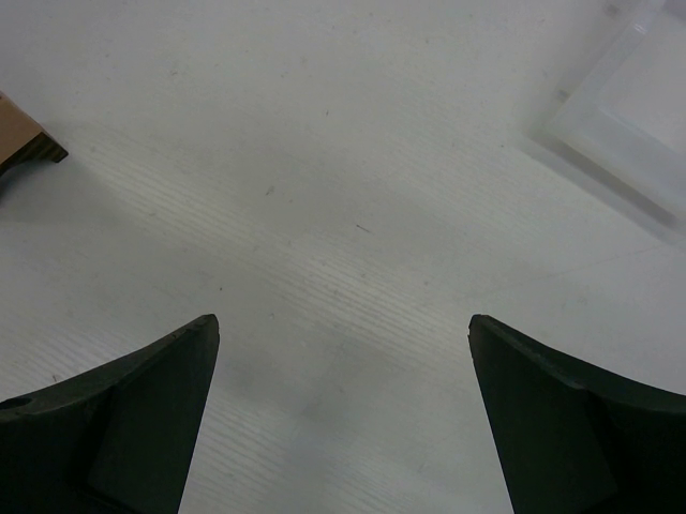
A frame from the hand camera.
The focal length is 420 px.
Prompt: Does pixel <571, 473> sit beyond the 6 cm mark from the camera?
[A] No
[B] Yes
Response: B

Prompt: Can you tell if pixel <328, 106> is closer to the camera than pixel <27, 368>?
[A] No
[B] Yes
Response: A

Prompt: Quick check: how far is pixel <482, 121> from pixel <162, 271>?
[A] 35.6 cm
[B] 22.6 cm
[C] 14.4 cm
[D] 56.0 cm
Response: B

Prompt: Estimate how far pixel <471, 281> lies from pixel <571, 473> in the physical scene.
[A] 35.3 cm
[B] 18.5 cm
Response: B

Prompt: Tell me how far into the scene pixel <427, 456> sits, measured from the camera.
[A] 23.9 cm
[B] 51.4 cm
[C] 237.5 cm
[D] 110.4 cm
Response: A

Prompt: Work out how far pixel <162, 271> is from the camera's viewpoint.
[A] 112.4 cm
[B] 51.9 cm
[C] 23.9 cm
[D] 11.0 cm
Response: C

